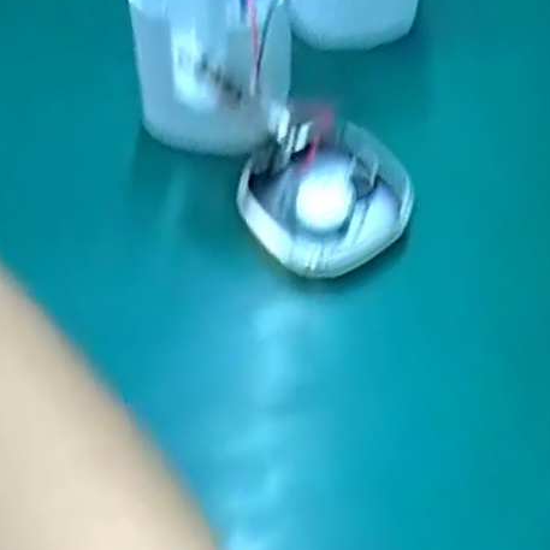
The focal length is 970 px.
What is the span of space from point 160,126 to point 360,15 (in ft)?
0.311

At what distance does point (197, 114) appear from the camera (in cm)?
35.8

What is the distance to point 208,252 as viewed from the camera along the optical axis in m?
0.356

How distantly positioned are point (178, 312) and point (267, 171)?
6.1 centimetres

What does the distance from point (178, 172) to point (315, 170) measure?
51mm

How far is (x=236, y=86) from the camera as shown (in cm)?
32.6

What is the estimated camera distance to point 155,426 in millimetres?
353

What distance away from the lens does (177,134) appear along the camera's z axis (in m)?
0.368

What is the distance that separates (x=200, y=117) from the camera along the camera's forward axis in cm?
35.8

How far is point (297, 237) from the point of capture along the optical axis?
1.096 ft

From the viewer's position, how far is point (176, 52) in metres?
0.340

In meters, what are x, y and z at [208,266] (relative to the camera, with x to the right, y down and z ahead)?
(-0.024, -0.003, 0.357)

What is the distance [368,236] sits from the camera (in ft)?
1.115

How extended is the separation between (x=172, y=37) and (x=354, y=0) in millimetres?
86

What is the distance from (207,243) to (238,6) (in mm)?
85

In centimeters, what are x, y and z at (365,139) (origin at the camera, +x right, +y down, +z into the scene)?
(3.3, -5.0, 35.7)

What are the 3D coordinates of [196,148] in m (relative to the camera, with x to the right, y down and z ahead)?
(-0.030, -0.048, 0.367)

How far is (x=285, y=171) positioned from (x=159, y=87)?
0.183ft
